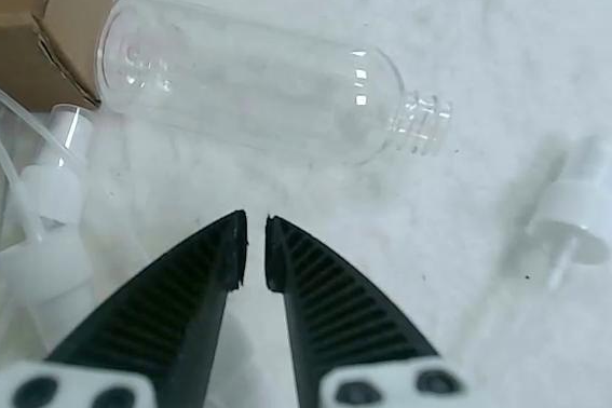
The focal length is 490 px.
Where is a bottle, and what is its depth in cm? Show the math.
Pixel: (191, 68)
Opposite edges: (99, 46), (444, 129)
Size in pixels = √((444 − 99)² + (129 − 46)²) = 355 px
Physical size ≈ 13.4 cm
Distance = focal length × physical size / size in pixels = 490 × 13.4 / 355 = 18.5 cm
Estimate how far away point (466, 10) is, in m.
0.198
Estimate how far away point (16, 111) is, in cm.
17.8
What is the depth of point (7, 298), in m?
0.162
